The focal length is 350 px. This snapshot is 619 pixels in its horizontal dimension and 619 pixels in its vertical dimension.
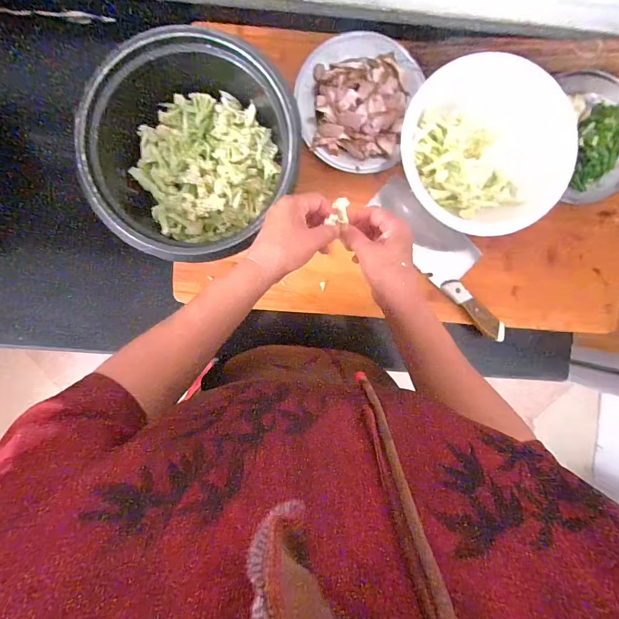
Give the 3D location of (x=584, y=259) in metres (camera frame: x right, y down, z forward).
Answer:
(0.471, -0.085, 0.620)

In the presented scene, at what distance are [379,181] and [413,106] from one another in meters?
0.115

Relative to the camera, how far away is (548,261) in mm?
622

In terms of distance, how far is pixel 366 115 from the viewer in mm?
543

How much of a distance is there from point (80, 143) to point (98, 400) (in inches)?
12.91

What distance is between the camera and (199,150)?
20.64 inches

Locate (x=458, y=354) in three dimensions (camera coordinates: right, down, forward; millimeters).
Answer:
(150, 45, 363)

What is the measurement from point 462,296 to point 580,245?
0.237 m

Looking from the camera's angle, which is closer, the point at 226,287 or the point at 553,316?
the point at 226,287

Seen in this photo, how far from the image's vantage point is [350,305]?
599mm

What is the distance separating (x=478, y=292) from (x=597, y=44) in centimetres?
41.8

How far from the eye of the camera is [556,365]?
0.635m

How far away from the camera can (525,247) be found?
62.1 cm

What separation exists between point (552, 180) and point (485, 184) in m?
0.089

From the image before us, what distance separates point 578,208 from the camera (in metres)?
0.611

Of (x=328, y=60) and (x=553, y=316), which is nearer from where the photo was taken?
(x=328, y=60)

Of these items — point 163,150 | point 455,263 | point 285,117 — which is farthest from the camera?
point 455,263

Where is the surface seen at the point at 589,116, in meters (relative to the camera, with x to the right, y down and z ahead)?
(0.471, -0.325, 0.611)

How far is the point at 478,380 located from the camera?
1.155 feet

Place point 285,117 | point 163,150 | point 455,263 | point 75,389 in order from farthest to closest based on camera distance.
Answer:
1. point 455,263
2. point 163,150
3. point 285,117
4. point 75,389

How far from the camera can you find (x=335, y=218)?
41.9 cm

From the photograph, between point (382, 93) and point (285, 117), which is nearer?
point (285, 117)

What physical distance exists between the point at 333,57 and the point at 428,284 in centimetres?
39.4
